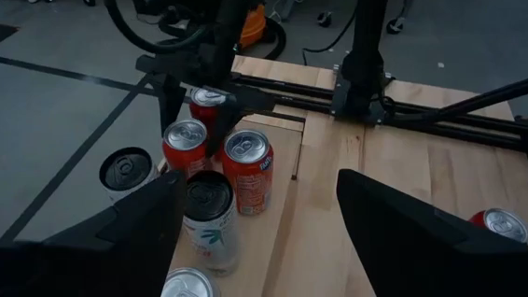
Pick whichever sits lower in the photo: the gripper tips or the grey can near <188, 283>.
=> the grey can near <188, 283>
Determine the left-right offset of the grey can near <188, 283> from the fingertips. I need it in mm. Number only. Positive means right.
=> -52
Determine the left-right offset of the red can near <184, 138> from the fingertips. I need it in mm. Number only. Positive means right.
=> -74
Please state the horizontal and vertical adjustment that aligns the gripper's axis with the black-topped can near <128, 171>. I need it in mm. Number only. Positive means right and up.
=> (-122, -87)
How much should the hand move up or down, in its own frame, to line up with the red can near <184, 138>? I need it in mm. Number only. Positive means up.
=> -75
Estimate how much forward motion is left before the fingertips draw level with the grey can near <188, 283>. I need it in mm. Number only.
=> 104
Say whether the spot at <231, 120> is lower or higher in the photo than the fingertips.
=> higher
